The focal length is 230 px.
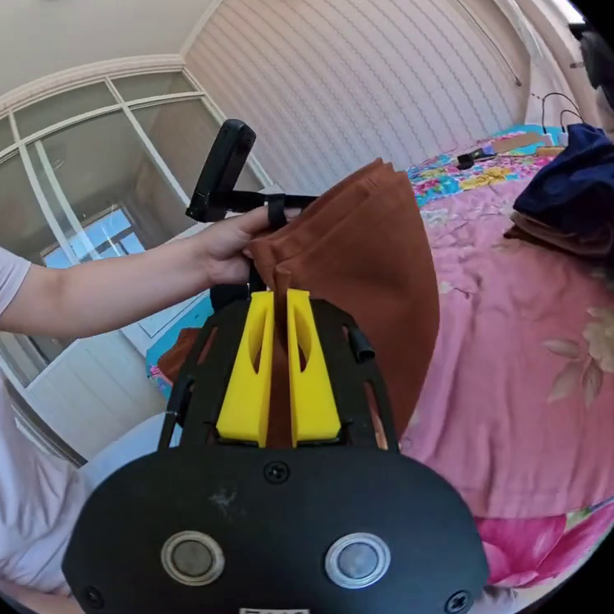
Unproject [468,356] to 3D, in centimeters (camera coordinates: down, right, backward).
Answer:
(7.1, 22.6, -27.6)

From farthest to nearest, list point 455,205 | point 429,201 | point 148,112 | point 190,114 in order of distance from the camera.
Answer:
1. point 190,114
2. point 148,112
3. point 429,201
4. point 455,205

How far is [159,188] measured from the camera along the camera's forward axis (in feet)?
5.29

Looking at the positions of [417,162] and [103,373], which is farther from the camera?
[417,162]

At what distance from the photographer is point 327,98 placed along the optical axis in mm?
1572

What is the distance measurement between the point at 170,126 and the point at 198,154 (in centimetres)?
44.5

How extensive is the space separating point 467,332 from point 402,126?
2100mm

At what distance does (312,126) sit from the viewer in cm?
181.2

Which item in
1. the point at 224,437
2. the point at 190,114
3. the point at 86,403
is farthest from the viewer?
the point at 190,114

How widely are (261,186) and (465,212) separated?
2.31 m

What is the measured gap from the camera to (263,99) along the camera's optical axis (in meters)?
1.72

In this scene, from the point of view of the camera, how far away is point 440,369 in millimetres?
290

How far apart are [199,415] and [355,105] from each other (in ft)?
7.90

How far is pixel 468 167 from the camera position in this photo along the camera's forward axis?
92.2 centimetres

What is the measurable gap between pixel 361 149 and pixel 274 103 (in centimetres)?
101.6

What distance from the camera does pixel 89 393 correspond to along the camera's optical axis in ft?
3.59

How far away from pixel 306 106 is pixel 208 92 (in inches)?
49.74

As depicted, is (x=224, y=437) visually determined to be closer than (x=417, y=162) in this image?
Yes

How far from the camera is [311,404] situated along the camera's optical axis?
0.225ft

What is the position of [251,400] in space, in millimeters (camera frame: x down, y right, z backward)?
(30, -17, -68)

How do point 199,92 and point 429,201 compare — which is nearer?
point 429,201

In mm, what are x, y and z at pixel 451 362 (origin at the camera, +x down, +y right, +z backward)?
(80, 206, -288)

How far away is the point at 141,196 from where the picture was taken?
59.64 inches
